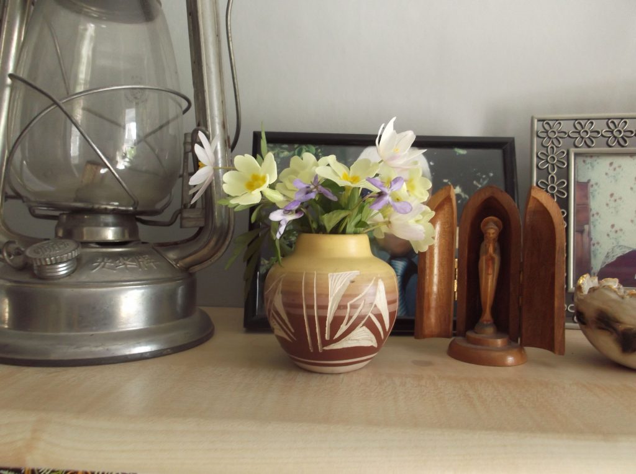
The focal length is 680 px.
[INFO] the photograph in frame at (438,167) distance from viewpoint: 50.5 cm
[INFO] the brown and cream vase at (332,302) depth from viewpoint: 35.9 cm
[INFO] distance the photograph in frame at (438,167) to the lantern fuel cap at (53,258): 27.6 cm
[INFO] the lantern fuel cap at (53,258) or pixel (579,254) in front: the lantern fuel cap at (53,258)
[INFO] the carved wooden figurine at (494,277) distance from the brown and cream vase at (332,302): 11.0 cm
